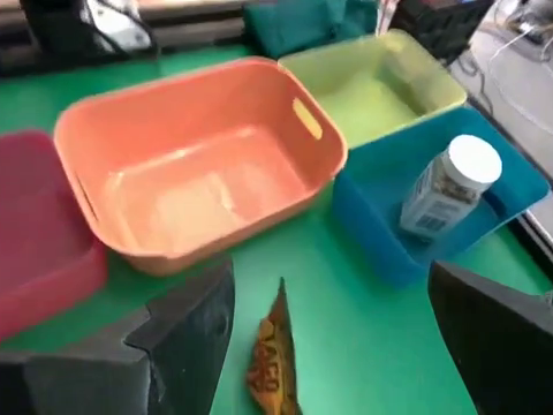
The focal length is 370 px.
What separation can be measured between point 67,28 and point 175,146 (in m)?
0.172

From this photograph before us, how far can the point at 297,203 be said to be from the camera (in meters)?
0.312

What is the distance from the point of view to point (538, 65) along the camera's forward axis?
2115 mm

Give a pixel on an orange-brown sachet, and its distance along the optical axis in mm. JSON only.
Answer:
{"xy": [271, 360], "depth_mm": 219}

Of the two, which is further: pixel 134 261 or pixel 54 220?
pixel 54 220

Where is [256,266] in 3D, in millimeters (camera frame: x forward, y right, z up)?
(330, -17, -52)

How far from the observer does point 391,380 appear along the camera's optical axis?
0.967ft

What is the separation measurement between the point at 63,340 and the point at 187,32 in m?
0.362

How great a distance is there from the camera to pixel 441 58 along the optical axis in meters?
1.870

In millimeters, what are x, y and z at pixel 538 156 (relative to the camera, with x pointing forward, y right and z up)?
(1680, 1241, 244)

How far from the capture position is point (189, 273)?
1.046 ft

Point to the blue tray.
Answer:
[389, 219]

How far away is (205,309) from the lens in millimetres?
80

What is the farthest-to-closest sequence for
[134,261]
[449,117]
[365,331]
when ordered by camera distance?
[449,117] → [365,331] → [134,261]

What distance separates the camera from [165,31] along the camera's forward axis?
1.505ft

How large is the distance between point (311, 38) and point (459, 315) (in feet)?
1.306

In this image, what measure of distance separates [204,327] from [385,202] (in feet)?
1.093

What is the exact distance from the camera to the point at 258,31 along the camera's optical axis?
17.28 inches

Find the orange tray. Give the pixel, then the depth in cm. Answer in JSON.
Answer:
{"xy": [195, 173], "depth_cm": 36.9}

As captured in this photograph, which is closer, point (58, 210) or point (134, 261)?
point (134, 261)

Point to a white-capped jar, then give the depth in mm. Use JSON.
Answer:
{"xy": [452, 188], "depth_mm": 288}
